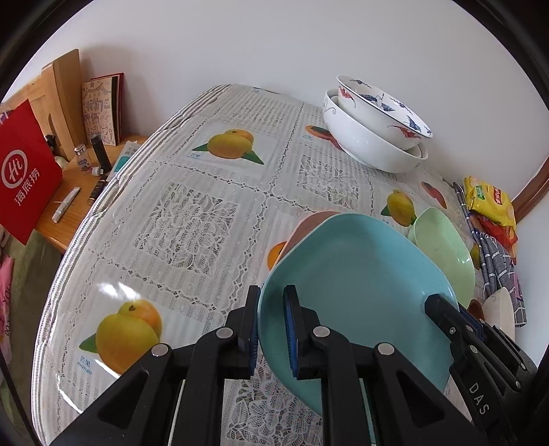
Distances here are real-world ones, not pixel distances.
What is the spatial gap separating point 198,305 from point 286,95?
41.6 centimetres

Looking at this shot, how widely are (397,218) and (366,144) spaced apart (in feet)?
0.351

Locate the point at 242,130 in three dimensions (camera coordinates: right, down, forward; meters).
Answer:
(-0.040, -0.152, 0.266)

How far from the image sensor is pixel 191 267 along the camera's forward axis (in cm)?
16.2

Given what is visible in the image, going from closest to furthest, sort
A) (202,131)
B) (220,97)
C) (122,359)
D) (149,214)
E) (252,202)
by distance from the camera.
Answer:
(122,359), (149,214), (252,202), (202,131), (220,97)

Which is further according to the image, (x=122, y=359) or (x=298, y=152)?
(x=298, y=152)

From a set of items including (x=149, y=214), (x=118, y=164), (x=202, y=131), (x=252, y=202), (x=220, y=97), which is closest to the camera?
(x=149, y=214)

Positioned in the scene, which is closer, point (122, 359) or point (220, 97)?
point (122, 359)

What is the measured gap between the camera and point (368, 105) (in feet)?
0.689

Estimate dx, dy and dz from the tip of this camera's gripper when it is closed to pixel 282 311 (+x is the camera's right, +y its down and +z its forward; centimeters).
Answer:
(0.7, 0.8, -1.0)

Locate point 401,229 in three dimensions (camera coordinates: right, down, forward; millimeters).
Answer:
(175, -13, 245)

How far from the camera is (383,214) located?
9.65 inches

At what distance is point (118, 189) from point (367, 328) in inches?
10.62

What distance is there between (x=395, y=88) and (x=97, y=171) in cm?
69.6

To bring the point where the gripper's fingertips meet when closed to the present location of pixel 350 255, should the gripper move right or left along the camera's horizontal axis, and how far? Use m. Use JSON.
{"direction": "right", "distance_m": 0.063}

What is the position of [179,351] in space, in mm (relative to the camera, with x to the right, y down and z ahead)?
(-37, 45, 70)

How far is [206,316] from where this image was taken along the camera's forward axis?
14.6 centimetres

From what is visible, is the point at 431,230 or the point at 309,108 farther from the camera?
the point at 309,108

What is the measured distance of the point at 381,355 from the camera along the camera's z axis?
6.2 cm

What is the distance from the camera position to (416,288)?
0.147 m

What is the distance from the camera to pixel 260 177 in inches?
8.88

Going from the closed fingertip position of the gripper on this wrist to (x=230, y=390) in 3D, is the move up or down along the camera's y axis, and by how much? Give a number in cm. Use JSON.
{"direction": "down", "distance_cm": 7.4}

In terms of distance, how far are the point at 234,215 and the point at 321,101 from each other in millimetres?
343

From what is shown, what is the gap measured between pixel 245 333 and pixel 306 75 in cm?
44.8

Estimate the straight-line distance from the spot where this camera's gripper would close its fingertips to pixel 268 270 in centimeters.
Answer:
4.6

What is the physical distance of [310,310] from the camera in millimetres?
95

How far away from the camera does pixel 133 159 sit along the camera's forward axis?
20.4 centimetres
